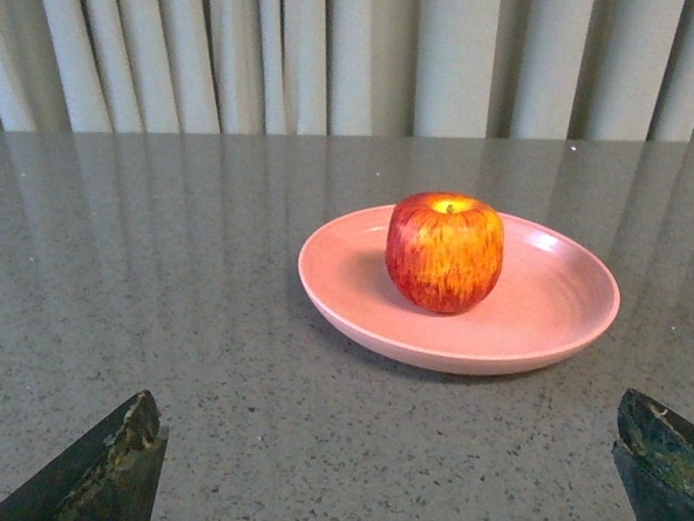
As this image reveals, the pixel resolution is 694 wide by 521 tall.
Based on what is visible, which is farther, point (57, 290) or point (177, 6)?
point (177, 6)

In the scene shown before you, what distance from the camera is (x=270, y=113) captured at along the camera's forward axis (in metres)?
0.711

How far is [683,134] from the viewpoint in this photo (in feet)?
2.416

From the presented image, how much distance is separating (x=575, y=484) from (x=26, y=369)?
0.278m

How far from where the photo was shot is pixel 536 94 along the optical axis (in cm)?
71.6

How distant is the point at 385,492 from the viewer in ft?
0.735

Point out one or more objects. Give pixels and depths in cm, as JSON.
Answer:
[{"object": "apple", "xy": [445, 252], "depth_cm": 30.3}, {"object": "plate", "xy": [549, 323], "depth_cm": 33.2}]

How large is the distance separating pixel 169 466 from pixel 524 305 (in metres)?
0.232

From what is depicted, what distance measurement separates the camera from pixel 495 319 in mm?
336

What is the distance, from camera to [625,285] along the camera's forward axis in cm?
39.3

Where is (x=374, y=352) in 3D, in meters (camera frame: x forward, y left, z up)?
(0.309, -0.015, -0.052)

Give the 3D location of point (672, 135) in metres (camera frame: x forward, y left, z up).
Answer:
(0.737, -0.427, 0.164)

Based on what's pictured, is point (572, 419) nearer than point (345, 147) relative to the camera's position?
Yes

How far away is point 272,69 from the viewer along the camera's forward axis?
680 millimetres

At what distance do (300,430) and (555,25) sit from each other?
2.024ft

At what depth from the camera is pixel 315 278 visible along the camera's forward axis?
0.340 meters

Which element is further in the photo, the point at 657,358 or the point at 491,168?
the point at 491,168

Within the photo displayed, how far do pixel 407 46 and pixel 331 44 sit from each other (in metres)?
0.103
